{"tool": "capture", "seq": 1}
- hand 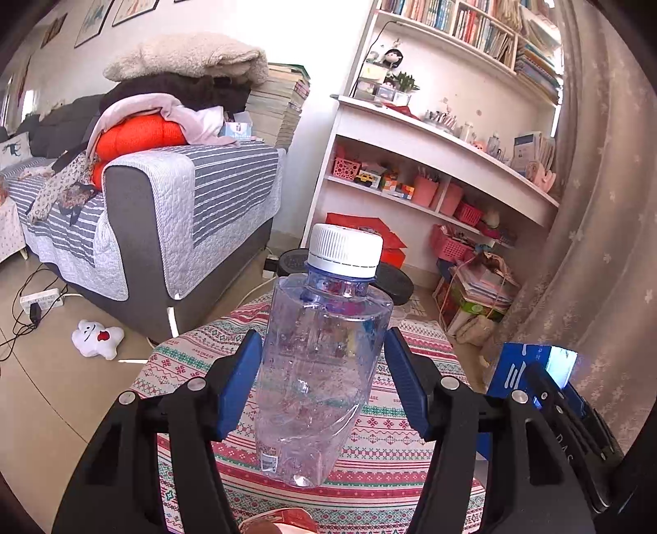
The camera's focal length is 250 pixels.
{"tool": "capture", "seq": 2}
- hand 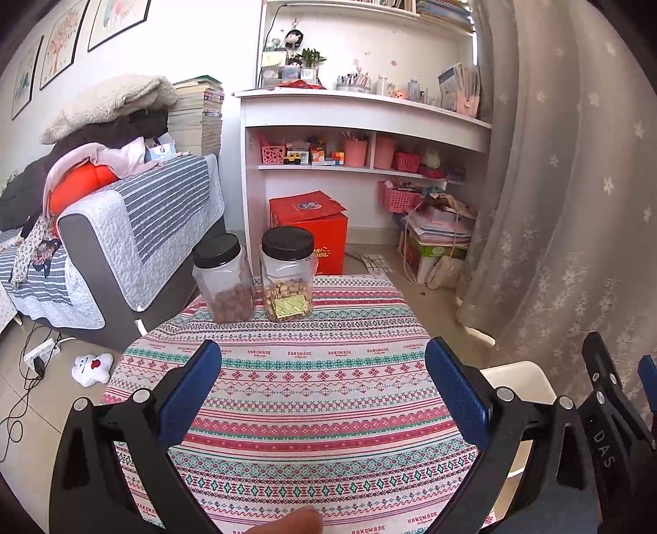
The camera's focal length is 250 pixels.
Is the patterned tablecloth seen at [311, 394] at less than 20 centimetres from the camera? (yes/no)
no
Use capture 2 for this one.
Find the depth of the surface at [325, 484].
It's 23.8 centimetres away.
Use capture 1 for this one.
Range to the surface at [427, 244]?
It's roughly 125.3 centimetres from the lens.
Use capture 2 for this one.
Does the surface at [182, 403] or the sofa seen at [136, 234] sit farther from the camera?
The sofa seen at [136, 234], it's more distant.
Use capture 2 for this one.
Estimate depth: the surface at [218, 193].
Maybe 101.9 centimetres.
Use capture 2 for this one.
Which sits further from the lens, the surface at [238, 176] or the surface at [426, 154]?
It's the surface at [238, 176].
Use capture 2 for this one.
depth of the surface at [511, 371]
Looks like 38.9 centimetres.
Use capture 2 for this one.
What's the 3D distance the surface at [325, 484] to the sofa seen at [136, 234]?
That's roughly 66.3 centimetres.
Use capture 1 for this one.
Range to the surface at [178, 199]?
About 41.5 centimetres.
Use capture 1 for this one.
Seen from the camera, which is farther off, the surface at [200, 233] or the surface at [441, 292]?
The surface at [441, 292] is further.
